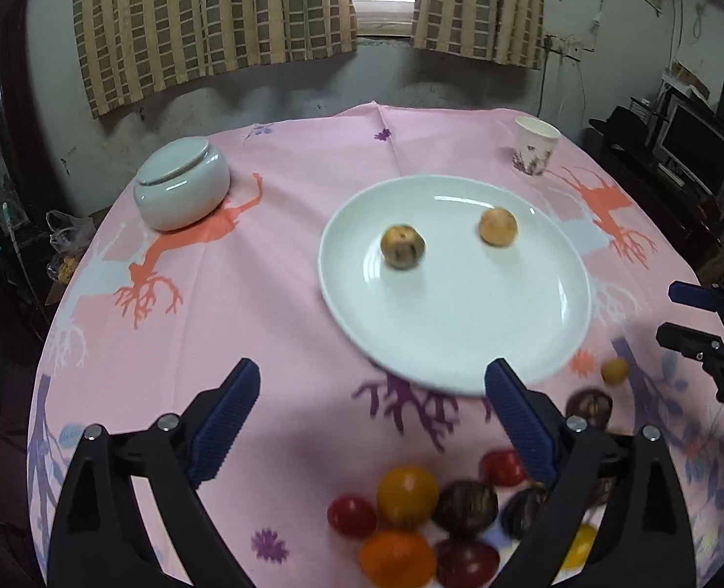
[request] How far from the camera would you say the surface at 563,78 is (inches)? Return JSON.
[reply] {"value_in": 29.6}
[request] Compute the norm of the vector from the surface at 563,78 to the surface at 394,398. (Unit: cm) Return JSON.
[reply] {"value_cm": 131.3}
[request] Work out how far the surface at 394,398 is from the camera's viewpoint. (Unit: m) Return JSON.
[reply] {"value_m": 0.204}
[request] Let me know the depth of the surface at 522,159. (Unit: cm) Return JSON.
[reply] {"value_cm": 35.6}
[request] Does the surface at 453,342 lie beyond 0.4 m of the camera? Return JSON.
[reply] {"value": false}
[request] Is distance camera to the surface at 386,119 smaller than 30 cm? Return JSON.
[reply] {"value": false}
